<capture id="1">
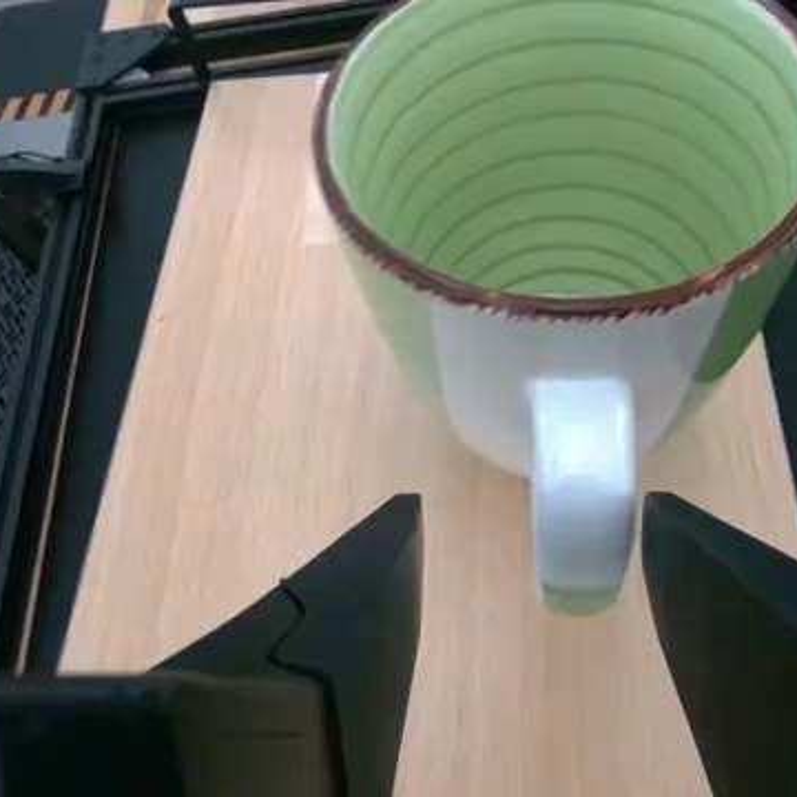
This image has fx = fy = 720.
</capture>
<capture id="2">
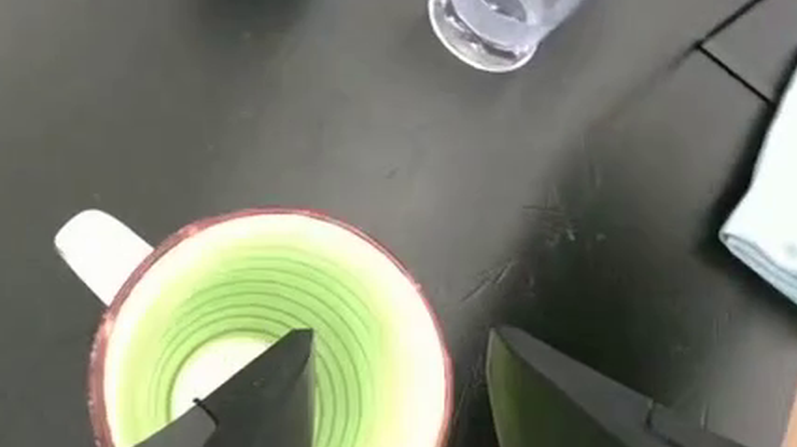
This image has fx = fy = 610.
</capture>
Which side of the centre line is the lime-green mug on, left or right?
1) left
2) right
1) left
